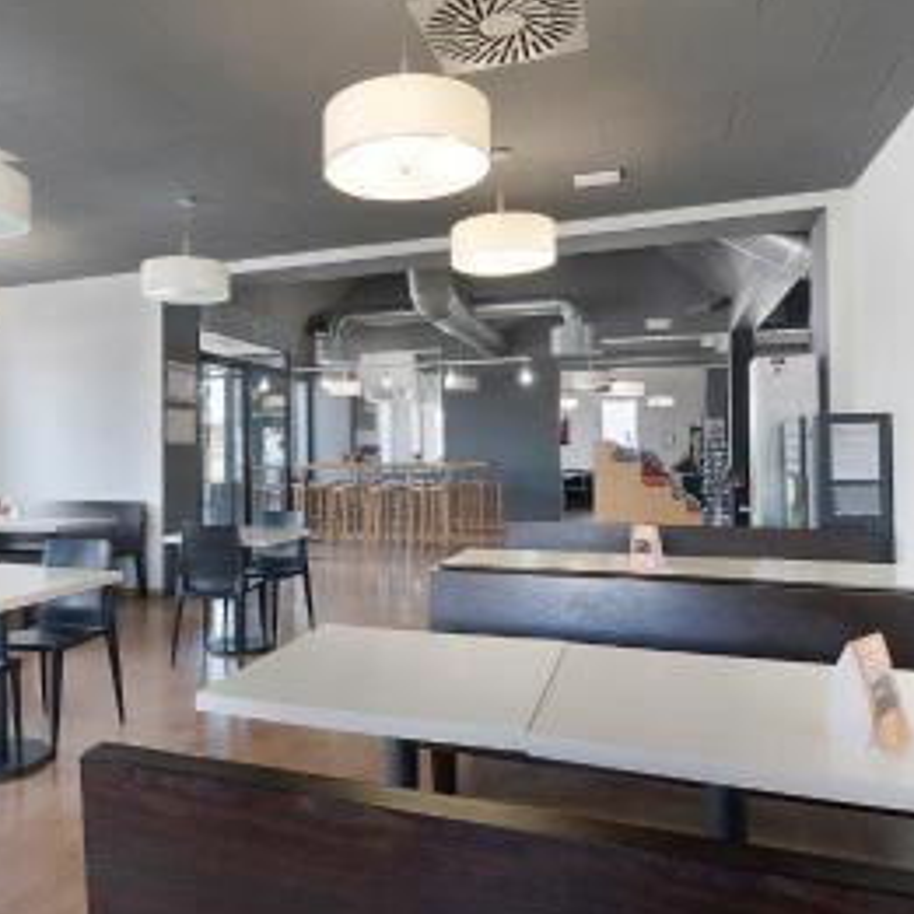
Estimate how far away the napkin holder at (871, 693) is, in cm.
145.5
